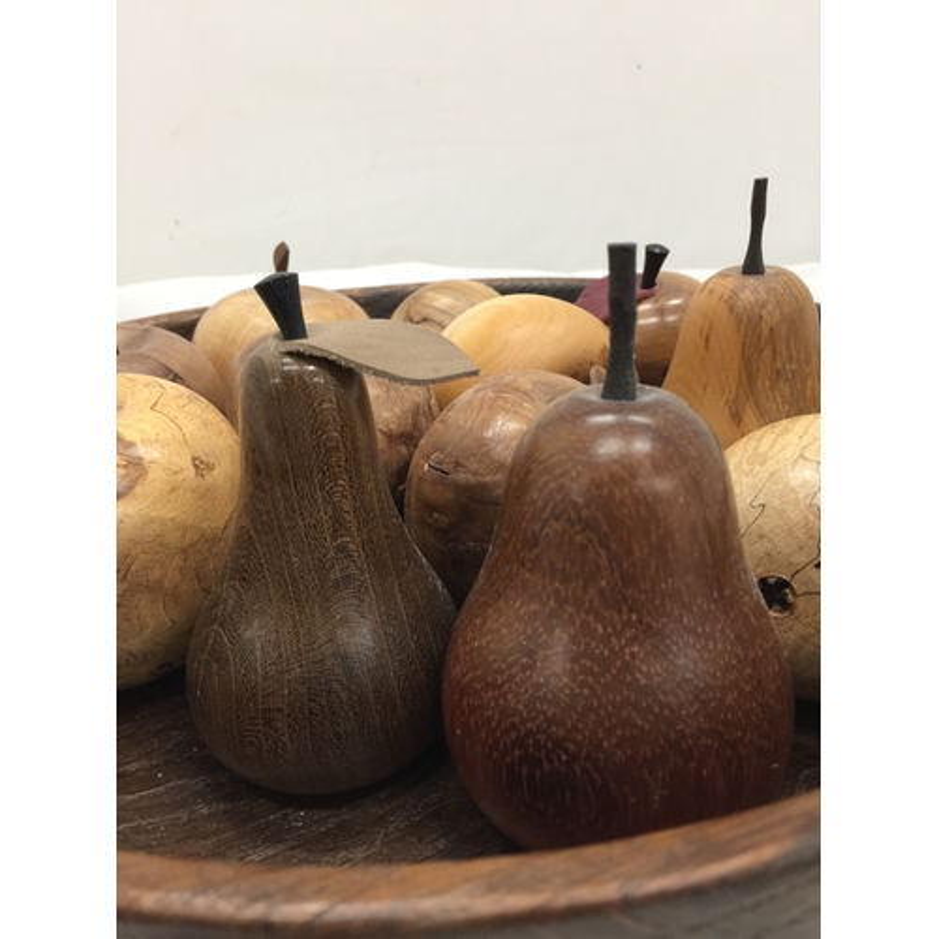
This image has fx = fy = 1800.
[request] Can you see whether the light tan wooden fruit at (166, 519) or the dark brown wooden pear at (618, 628) is farther from the camera? Use a full sentence.
[reply] In this photo, of the light tan wooden fruit at (166, 519) and the dark brown wooden pear at (618, 628), the more distant one is the light tan wooden fruit.
[request] Point (361, 750): less than 32 centimetres from camera?
[reply] no
[request] Let me know the depth of point (248, 615). Use a full sentence.
[reply] Looking through the camera, point (248, 615) is about 40.4 centimetres away.
[request] Estimate how far from the lens point (722, 494) is. Use a full sentence.
[reply] Judging by eye, point (722, 494) is 36.8 centimetres from the camera.
[request] Point (667, 759) — depth? Use a full sentence.
[reply] In camera coordinates, point (667, 759) has a depth of 35.7 centimetres.
[request] How far off is the dark brown wooden pear at (618, 628) from point (722, 494)? Use a full sentence.
[reply] The vector from point (722, 494) to the dark brown wooden pear at (618, 628) has a length of 3.6 centimetres.
[request] The light tan wooden fruit at (166, 519) to point (667, 759), how far? Use a full sentence.
[reply] As the crow flies, the light tan wooden fruit at (166, 519) to point (667, 759) is 15.4 centimetres.
